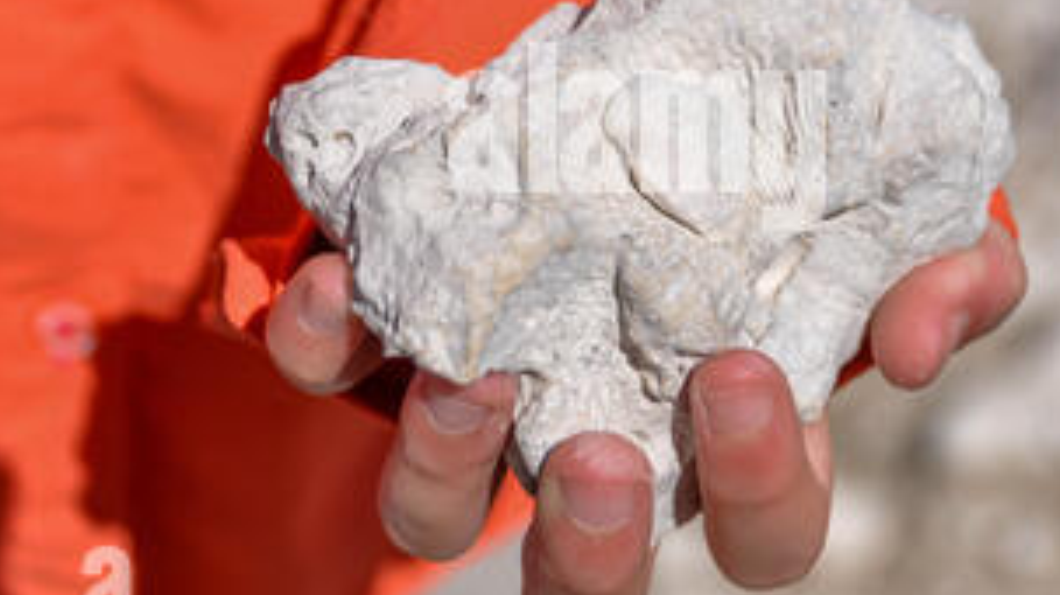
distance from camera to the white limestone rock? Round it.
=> 31 centimeters
